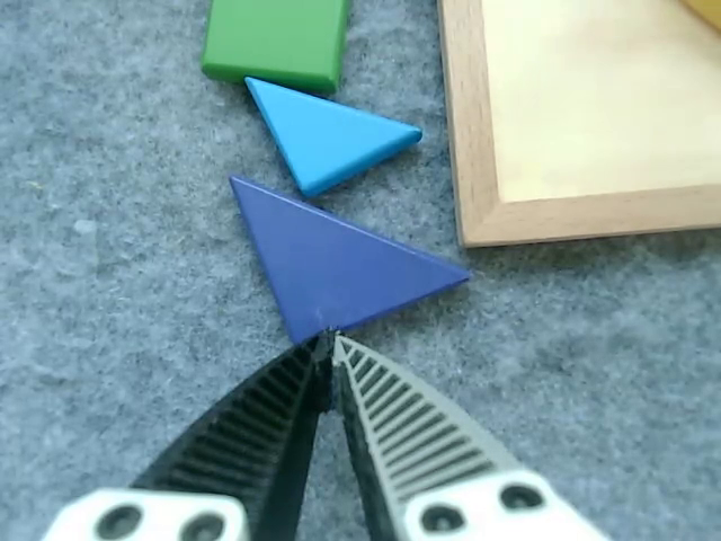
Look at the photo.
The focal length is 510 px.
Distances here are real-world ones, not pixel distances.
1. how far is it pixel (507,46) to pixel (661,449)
108 mm
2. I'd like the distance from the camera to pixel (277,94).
129 mm
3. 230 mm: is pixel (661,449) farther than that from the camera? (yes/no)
no
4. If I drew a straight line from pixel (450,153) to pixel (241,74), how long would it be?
57 mm
